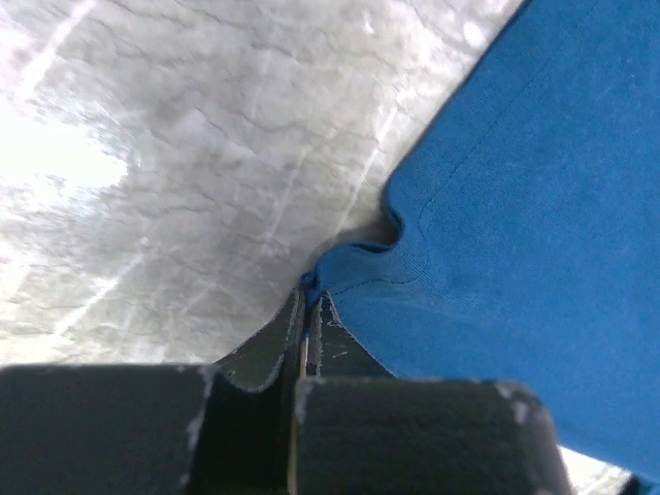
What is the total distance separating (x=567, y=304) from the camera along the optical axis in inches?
7.75

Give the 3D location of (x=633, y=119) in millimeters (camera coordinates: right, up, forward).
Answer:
(119, 51, 156)

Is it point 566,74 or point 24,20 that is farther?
point 566,74

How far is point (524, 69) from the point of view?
136mm

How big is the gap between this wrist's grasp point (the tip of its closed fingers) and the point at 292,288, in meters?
0.008

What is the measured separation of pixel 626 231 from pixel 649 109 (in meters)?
0.056

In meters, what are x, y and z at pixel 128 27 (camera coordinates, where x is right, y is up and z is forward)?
(-0.049, 0.055, 0.098)

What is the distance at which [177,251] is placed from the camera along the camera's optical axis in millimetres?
129

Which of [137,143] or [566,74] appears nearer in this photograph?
[137,143]

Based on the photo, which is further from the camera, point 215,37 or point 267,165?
point 267,165

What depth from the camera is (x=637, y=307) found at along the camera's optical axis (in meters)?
0.212

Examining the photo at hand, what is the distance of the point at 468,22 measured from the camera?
0.404 feet

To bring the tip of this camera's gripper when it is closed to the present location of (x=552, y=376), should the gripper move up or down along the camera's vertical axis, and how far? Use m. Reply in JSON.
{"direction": "down", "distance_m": 0.052}

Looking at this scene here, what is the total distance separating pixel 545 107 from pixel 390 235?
7.2 centimetres

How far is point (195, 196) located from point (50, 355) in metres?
0.074

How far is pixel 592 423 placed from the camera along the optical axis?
25.3 centimetres

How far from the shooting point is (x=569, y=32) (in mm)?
134

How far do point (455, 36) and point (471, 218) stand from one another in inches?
2.57

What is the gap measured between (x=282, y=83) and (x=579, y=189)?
0.424ft

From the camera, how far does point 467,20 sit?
0.123 meters

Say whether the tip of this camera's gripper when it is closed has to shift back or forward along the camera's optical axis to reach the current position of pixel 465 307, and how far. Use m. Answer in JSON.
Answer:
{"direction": "forward", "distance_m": 0.028}

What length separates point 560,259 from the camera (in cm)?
18.1

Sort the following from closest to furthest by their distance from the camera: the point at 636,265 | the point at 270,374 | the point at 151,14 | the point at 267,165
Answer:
1. the point at 270,374
2. the point at 151,14
3. the point at 267,165
4. the point at 636,265

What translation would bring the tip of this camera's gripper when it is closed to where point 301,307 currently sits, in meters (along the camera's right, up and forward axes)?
(-0.002, 0.000, -0.028)

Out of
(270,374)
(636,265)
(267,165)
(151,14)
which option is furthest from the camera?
(636,265)

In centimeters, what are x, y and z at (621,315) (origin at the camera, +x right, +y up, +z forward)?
(15.5, -3.4, 21.1)

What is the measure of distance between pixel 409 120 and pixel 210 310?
0.312 feet
